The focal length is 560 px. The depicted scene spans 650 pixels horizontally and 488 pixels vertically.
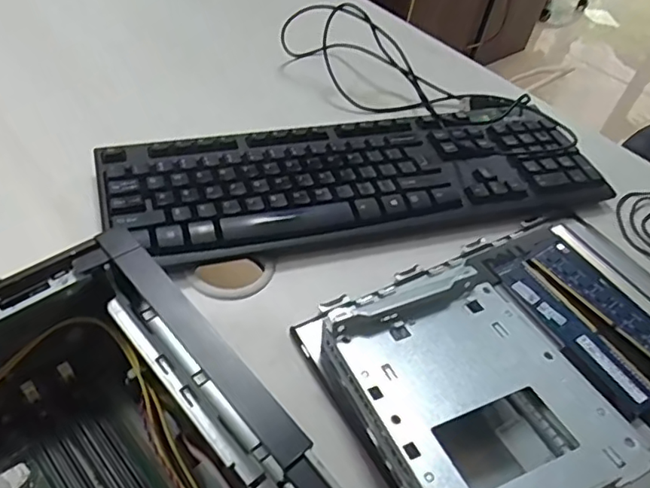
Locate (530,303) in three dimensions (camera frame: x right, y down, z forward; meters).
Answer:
(0.149, 0.043, 0.416)

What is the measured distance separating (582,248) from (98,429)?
1.258 ft

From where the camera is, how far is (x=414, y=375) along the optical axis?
1.115 feet

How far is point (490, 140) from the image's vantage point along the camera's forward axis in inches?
21.37

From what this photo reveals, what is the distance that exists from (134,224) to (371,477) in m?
0.24

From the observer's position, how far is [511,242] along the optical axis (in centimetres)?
46.0

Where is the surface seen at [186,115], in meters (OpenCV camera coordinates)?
(-0.144, -0.133, 0.577)

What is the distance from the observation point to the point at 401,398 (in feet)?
1.07

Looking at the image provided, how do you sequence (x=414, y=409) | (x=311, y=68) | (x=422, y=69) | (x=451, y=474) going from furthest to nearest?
(x=422, y=69) → (x=311, y=68) → (x=414, y=409) → (x=451, y=474)

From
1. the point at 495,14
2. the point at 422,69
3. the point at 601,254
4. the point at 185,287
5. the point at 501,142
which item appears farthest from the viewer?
the point at 495,14

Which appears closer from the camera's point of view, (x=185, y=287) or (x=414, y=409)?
(x=414, y=409)

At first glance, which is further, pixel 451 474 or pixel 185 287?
pixel 185 287

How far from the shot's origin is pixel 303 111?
0.59m

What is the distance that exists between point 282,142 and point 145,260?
0.24 m

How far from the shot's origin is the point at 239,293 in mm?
412

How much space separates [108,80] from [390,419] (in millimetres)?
458

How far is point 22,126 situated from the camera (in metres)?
0.51

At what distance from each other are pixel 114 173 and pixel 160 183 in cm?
3.8

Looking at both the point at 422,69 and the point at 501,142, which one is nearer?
the point at 501,142

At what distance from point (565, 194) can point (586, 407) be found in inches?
9.51

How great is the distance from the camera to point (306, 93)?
0.61 meters

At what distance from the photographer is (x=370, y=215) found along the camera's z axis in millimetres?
450

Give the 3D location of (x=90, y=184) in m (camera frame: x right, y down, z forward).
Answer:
(-0.194, -0.049, 0.457)
